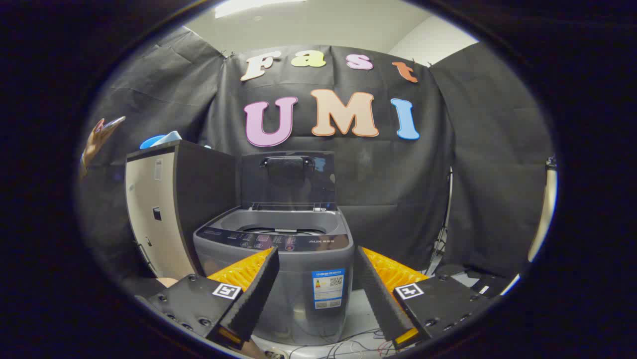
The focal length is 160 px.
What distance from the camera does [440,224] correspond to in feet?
2.675

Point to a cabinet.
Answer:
(169, 210)

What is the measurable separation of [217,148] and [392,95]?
41.78 inches

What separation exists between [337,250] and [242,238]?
204mm

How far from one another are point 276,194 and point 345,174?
35.2 cm

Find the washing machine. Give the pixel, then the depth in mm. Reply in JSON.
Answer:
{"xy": [295, 279], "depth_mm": 266}

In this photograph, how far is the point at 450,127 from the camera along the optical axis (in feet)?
2.486

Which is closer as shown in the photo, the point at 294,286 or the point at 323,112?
the point at 294,286

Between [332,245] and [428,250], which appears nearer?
[332,245]

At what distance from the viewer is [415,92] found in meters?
0.750

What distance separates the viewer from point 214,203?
413 mm

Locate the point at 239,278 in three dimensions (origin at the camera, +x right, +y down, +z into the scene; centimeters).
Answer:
(-5.7, 7.3, 8.3)

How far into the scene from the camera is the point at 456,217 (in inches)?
29.42

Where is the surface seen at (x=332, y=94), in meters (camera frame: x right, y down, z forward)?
(0.051, -0.531, 0.709)

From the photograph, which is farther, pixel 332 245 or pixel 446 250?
pixel 446 250

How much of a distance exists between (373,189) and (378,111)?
47.5 centimetres

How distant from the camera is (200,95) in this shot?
2.032ft

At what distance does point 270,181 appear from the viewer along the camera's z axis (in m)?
0.558

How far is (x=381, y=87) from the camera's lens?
73.9 centimetres
